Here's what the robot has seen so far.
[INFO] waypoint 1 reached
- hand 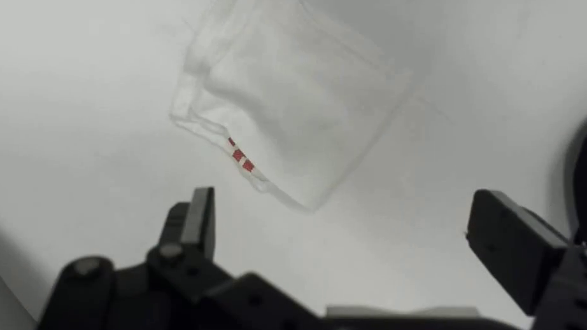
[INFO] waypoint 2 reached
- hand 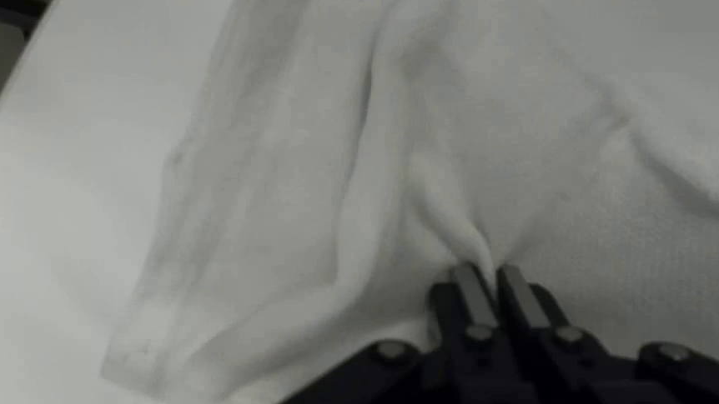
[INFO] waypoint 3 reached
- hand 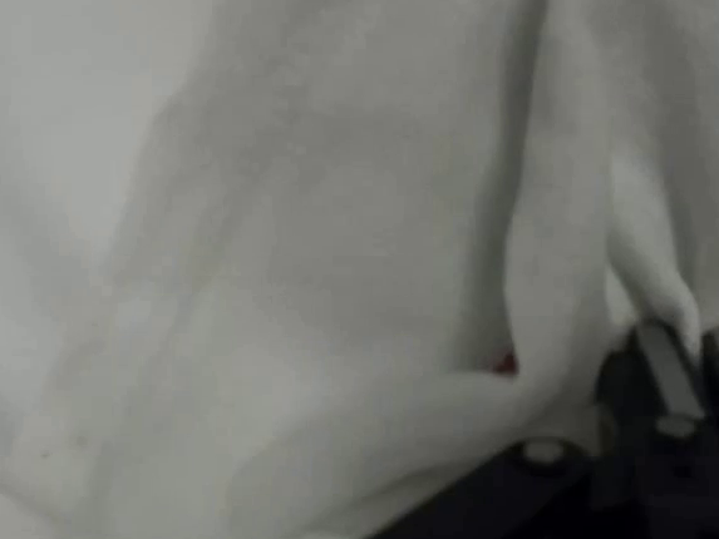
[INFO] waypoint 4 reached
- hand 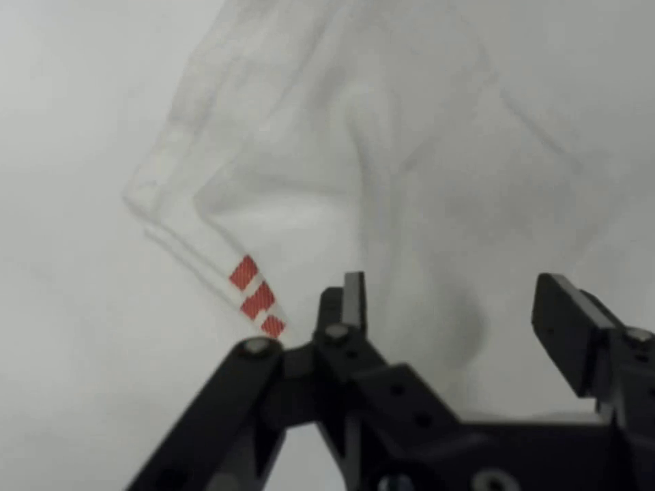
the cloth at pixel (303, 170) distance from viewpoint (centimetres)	24
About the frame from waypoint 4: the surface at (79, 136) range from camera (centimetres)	26
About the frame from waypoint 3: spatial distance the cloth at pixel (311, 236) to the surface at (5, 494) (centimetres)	8
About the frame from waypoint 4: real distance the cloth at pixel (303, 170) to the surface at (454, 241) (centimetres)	8
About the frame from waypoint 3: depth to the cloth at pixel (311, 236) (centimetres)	17
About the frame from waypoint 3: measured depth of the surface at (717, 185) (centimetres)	15
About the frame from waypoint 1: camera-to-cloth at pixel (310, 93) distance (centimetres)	42
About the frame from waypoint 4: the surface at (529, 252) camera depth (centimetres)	23
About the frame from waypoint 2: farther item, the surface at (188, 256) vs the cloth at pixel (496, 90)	surface at (188, 256)
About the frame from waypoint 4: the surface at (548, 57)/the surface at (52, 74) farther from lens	surface at (52, 74)
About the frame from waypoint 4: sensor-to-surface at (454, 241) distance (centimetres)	23
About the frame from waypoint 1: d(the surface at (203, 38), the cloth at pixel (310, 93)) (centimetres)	11
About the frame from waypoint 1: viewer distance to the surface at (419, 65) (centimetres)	40
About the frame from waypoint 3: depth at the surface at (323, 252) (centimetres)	17
